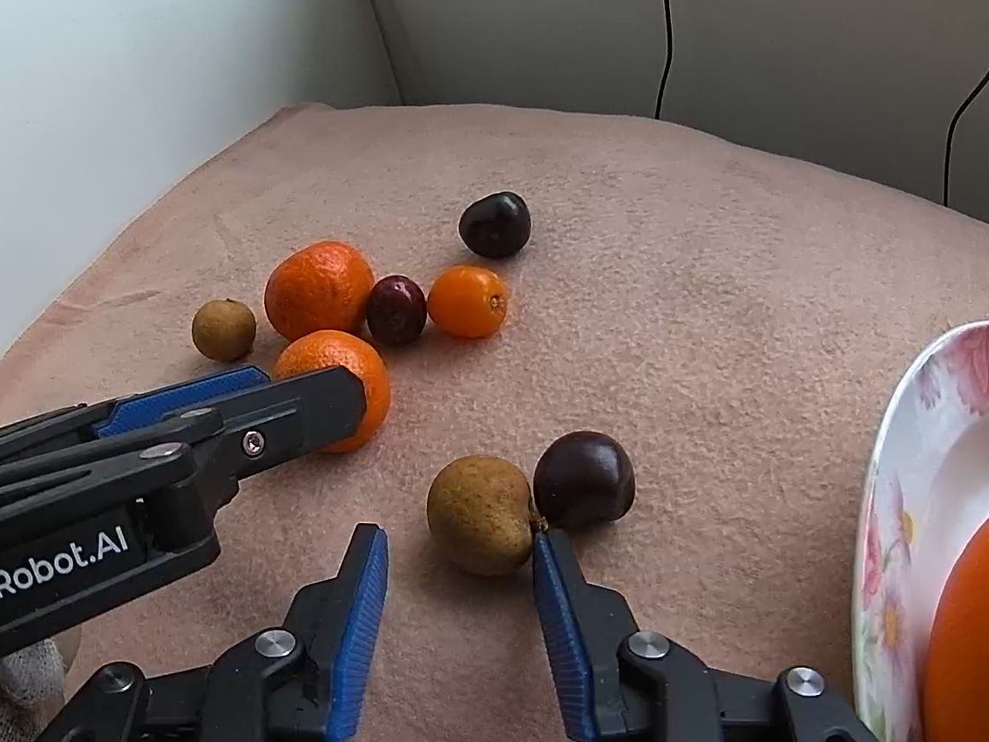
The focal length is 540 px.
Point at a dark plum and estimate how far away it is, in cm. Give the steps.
Position in the image: (584, 480)
Edges: (532, 491), (634, 469)
Apparent size = sqrt((634 - 532)**2 + (491 - 469)**2) = 104 px
True size ~ 2.6 cm
Depth = focal length * true size / apparent size = 540 * 2.6 / 104 = 13.5 cm
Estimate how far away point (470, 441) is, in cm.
15.9
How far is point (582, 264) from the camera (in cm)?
19.2
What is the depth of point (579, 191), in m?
0.22
